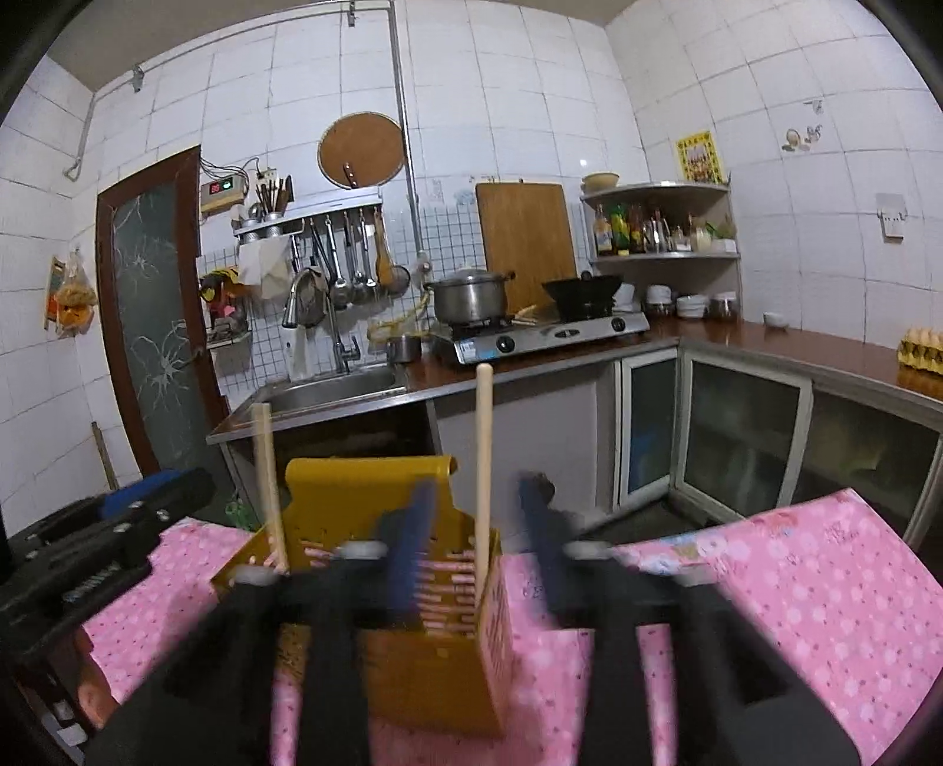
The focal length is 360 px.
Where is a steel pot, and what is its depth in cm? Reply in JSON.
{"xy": [470, 296], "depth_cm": 111.5}
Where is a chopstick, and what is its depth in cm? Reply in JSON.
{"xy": [270, 474], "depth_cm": 19.6}
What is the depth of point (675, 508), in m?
1.292
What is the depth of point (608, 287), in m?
1.203
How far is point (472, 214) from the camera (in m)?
1.417
